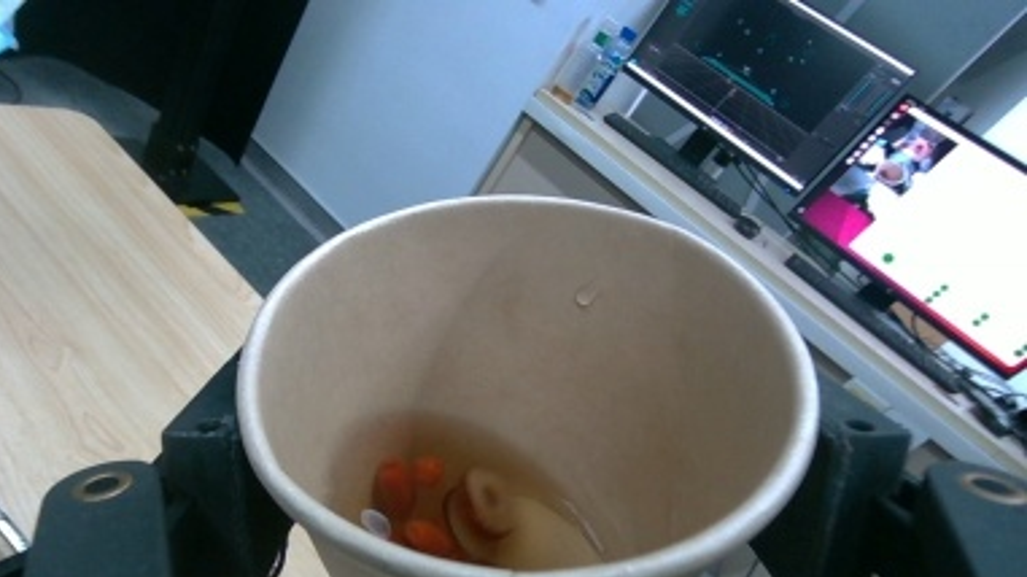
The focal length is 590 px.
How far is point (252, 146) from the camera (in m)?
1.878
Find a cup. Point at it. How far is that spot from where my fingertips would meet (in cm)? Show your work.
Where the fingertips would meet: at (500, 357), depth ≈ 11.2 cm
Cup: at (540, 319), depth ≈ 12.0 cm
Forward = object depth − fingertip depth = 12.0 − 11.2 = 0.8 cm
Right of the fingertips ≈ 0.9 cm
Down from the fingertips ≈ -0.7 cm
Total distance = √(forward² + right² + down²) = √(0.8² + 0.9² + (-0.7)²) = 1.4 cm
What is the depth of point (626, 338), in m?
0.108
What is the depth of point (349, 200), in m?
1.746
